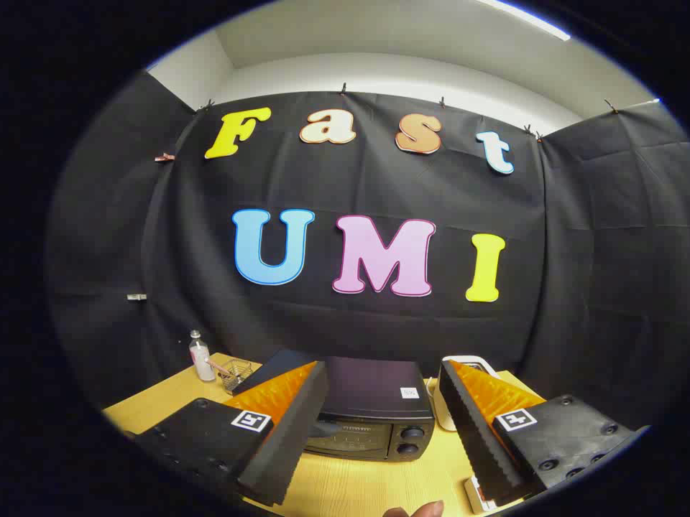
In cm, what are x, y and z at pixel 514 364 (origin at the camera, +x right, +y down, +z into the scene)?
(75.5, 56.0, 76.0)

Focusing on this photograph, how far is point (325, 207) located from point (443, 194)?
0.450 meters

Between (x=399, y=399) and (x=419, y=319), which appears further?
(x=419, y=319)

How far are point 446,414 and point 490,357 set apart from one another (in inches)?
21.71

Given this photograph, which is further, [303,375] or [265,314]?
[265,314]

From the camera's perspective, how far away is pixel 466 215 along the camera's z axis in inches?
31.71

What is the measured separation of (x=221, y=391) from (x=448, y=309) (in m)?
0.827

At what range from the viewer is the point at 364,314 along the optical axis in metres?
0.794

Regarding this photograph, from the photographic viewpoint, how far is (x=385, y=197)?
81.8cm

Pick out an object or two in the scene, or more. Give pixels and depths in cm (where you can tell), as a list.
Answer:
- small clear bottle (203, 362)
- small wire basket (237, 373)
- wooden table (361, 487)
- dark toaster oven (372, 408): 27.5 cm

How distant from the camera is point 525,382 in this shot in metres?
0.708

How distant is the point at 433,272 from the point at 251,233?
68.4 centimetres

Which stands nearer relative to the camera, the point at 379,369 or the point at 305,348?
the point at 379,369

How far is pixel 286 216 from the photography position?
0.830 m

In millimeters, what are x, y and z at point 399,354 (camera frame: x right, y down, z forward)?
(187, 401, 774)

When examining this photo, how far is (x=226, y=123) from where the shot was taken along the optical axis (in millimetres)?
868

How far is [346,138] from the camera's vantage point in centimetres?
83.8

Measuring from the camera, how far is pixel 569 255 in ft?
2.240
